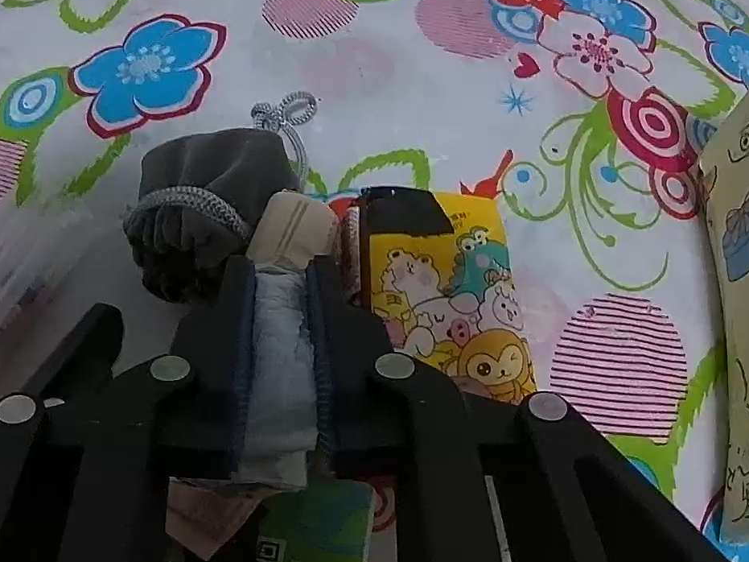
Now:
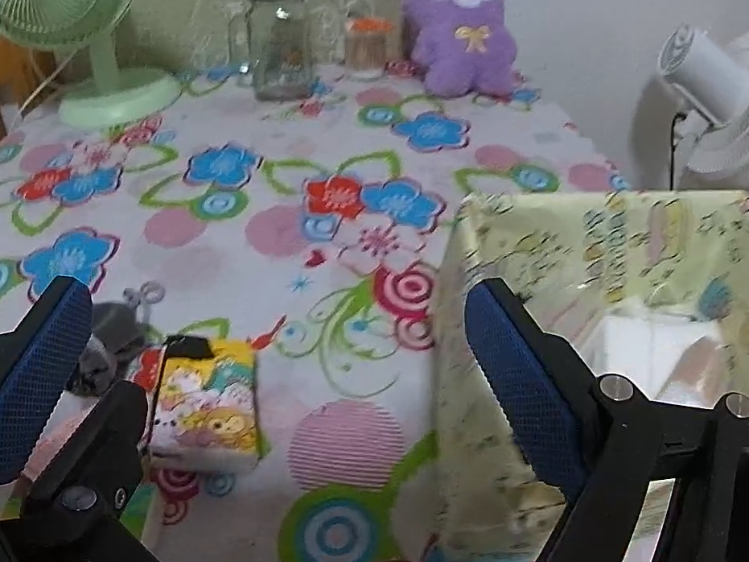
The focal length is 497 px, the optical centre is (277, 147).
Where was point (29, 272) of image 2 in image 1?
[88, 86]
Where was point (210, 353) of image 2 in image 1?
[446, 223]
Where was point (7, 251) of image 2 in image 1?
[54, 58]
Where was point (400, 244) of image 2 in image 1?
[623, 61]
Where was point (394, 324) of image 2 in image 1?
[648, 175]
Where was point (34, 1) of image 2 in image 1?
out of view
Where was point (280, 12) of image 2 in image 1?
out of view
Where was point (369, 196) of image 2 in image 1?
out of view
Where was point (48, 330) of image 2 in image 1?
on the gripper
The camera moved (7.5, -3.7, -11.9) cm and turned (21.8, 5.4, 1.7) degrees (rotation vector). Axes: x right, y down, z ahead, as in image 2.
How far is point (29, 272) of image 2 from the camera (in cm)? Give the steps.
Same point in image 1: (88, 86)
Lens distortion: too large to triangulate
Estimated depth ~ 35.5 cm
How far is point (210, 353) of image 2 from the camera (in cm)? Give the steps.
Same point in image 1: (446, 223)
Lens distortion: too large to triangulate
Estimated depth ~ 24.8 cm
